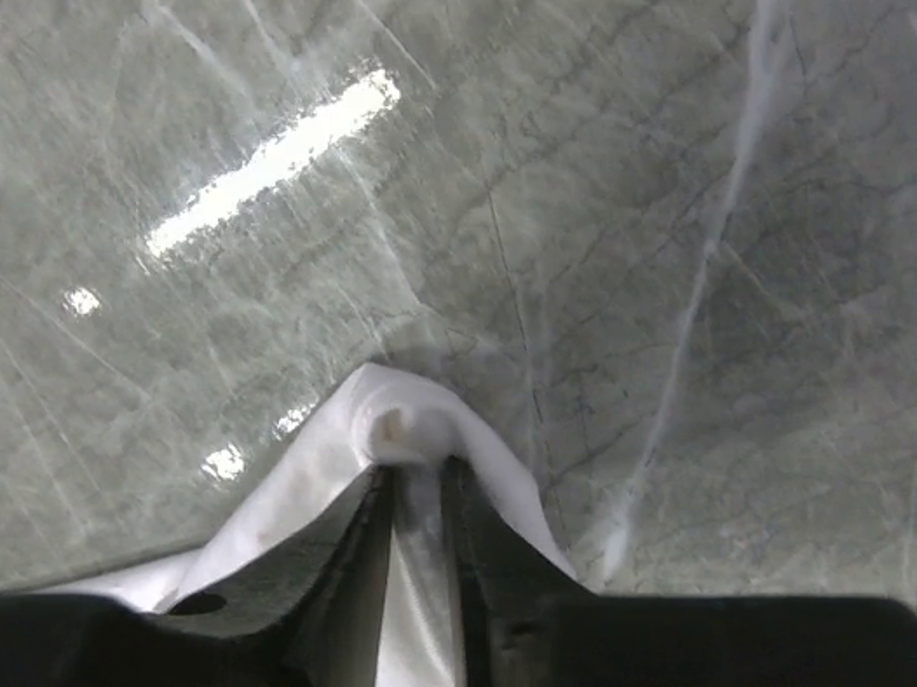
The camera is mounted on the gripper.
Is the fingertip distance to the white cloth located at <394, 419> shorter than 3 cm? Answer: yes
